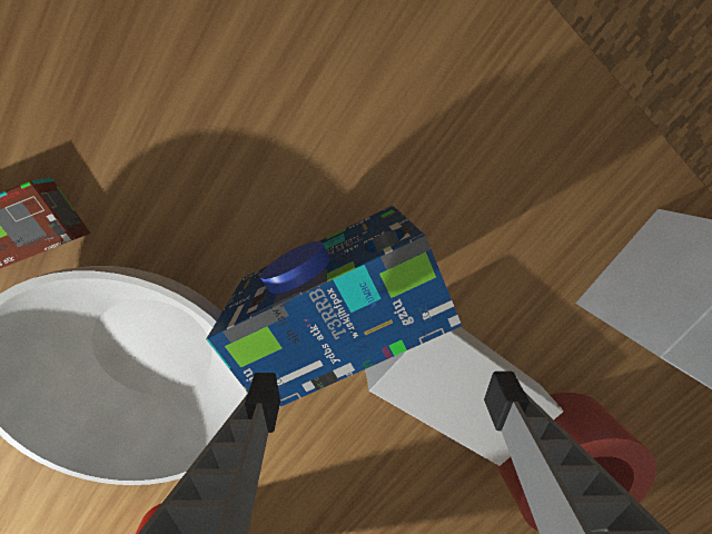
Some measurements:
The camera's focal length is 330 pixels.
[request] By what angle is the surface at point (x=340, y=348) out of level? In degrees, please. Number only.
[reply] 0
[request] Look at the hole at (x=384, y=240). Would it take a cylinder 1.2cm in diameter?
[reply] yes
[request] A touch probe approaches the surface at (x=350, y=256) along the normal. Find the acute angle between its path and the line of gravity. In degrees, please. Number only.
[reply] 90
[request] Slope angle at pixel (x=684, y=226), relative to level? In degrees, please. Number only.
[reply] 90
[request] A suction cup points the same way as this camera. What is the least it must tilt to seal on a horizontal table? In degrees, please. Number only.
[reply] 22
